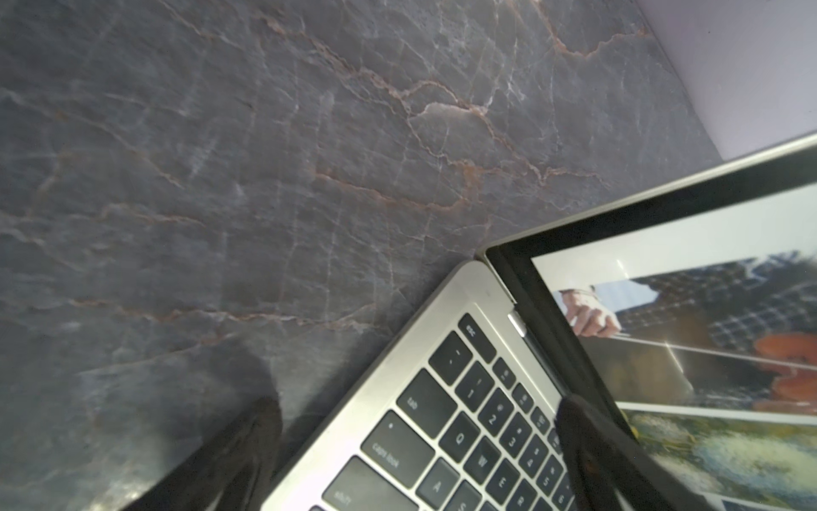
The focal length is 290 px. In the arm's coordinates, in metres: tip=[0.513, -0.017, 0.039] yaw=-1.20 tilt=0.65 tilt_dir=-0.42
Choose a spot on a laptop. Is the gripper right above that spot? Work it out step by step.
Laptop: pixel (438, 435)
Spot straight below the gripper: (395, 395)
Gap right in the image ≈ 0.017 m
Gap up in the image ≈ -0.019 m
Image right, in the arm's axes = (cos(yaw), sin(yaw)) = (cos(-1.20), sin(-1.20)) = (0.362, -0.932)
Image up, in the arm's axes = (-sin(yaw), cos(yaw)) = (0.932, 0.362)
Move = gap right × image right + gap up × image up = 0.017 × (0.362, -0.932) + (-0.019) × (0.932, 0.362) = (-0.012, -0.023) m
Goal = tip + move = (0.513, -0.017) + (-0.012, -0.023) = (0.501, -0.040) m
Length of the move = √((-0.012)² + (-0.023)²) = 0.026 m
Lined up (within 0.02 m)? 0.026 ≥ 0.02, so no
